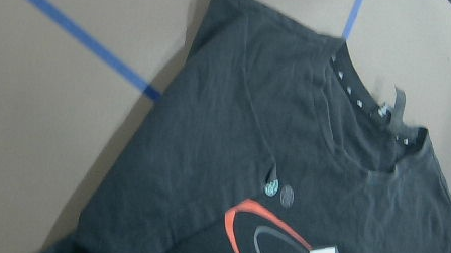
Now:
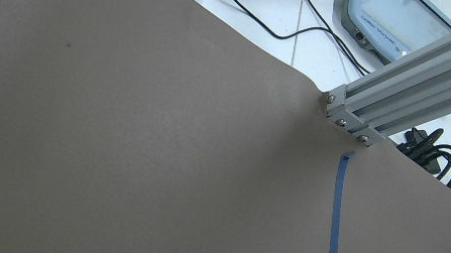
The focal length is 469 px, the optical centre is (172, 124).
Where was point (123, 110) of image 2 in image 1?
out of view
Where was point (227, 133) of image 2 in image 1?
out of view
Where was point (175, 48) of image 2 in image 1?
out of view
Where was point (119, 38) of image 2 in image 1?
out of view
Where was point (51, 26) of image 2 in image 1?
out of view
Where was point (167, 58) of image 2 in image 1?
out of view
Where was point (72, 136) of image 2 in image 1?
out of view
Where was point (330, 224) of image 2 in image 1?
out of view
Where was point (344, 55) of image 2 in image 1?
out of view
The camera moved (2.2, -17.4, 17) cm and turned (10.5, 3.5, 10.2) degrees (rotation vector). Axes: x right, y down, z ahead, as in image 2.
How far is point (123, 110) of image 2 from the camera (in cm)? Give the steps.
Match in image 1: out of view, so can't triangulate
Depth by eye ≈ 33.8 cm
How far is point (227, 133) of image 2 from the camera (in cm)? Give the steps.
Match in image 1: out of view, so can't triangulate
Depth by eye ≈ 38.5 cm
